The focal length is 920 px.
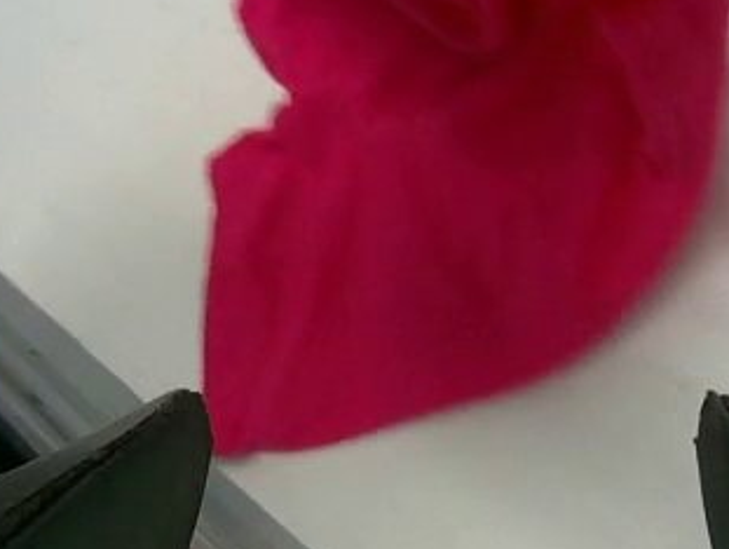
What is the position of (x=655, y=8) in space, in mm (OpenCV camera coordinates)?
(90, -83, 279)

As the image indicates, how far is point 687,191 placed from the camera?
31.4 cm

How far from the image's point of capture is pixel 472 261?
0.363m

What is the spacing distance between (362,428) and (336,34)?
0.607 feet

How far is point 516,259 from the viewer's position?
352 mm

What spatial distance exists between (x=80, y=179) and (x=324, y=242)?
7.49 inches

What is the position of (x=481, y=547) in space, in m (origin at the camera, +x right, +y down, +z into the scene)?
(0.044, 0.101, 0.334)

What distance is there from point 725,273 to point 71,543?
0.258 metres

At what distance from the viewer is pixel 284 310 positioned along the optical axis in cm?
41.0

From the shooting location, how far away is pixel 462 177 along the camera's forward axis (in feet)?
1.240

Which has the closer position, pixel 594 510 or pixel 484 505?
pixel 594 510

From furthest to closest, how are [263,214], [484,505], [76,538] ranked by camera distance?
[263,214] > [484,505] > [76,538]

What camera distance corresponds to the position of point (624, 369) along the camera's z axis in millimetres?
319

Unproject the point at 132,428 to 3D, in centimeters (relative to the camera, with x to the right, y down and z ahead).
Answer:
(-3.1, 2.1, 12.7)

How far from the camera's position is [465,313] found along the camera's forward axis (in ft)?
1.172

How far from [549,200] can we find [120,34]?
30.8 cm

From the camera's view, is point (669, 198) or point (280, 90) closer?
point (669, 198)

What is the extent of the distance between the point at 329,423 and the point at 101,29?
0.990 ft

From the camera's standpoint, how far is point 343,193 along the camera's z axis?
0.411 meters

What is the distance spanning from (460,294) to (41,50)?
14.13 inches

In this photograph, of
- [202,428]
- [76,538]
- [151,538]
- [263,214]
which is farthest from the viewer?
[263,214]

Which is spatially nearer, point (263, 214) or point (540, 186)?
point (540, 186)

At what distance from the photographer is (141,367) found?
46.6cm
